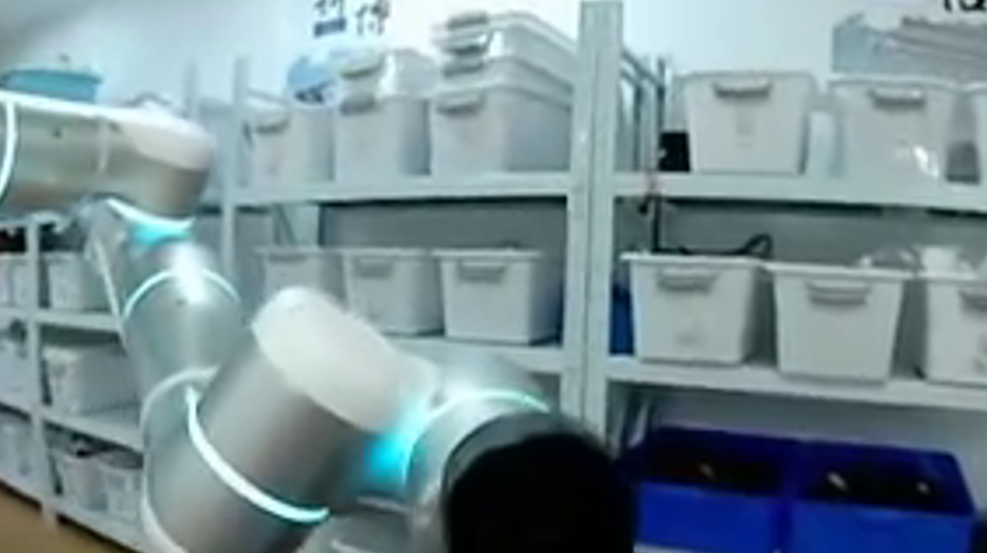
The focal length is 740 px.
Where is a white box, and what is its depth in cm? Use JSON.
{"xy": [694, 299], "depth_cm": 155.0}
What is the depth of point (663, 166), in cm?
183.6
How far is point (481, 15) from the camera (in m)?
1.703
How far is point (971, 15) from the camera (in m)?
1.788
